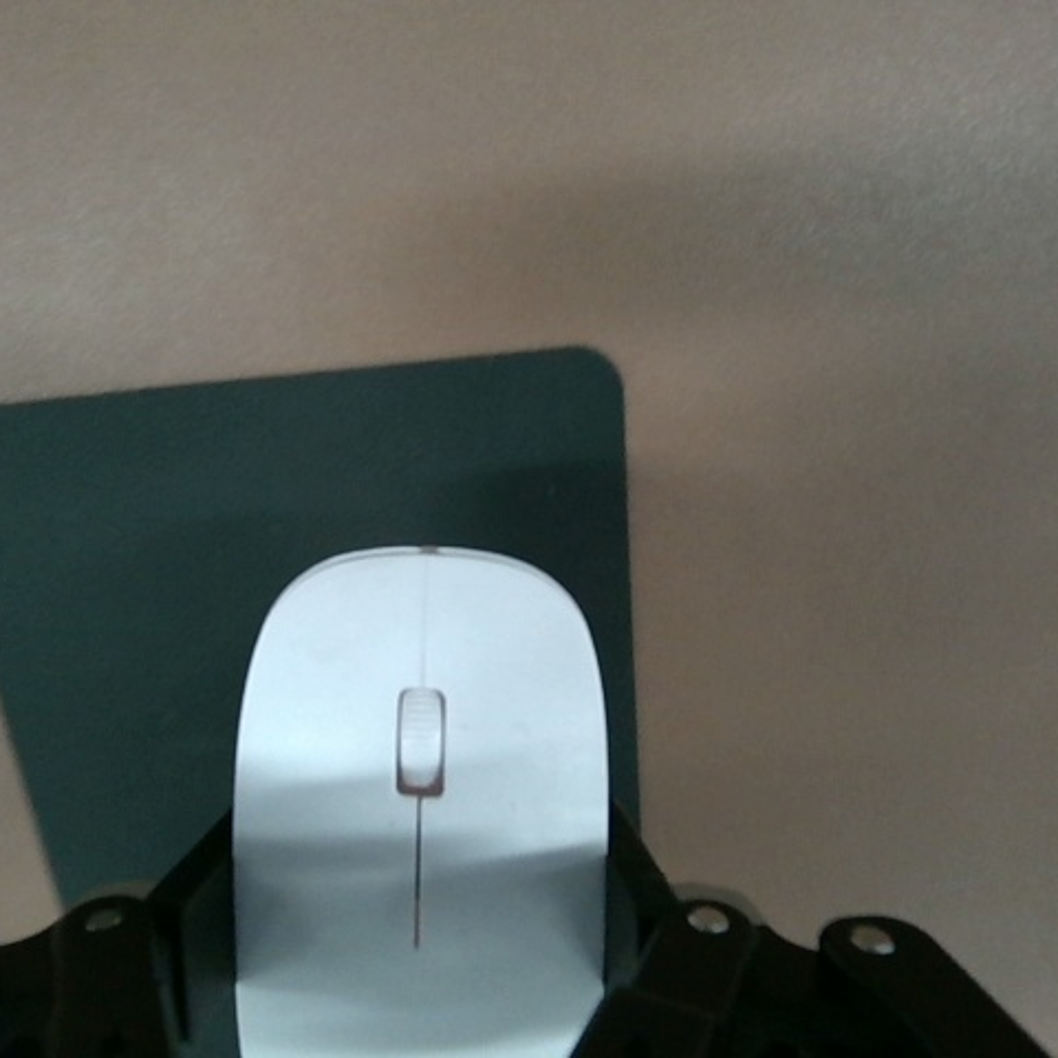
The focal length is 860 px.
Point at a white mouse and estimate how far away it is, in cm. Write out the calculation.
Location: (422, 761)
Edges: (234, 802), (607, 802)
Apparent size = 607 - 234 = 373 px
True size ≈ 5.6 cm
Distance = focal length · true size / apparent size = 860 · 5.6 / 373 = 12.9 cm
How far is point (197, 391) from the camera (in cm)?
19.4
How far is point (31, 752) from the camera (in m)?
0.221
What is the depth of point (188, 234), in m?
0.185
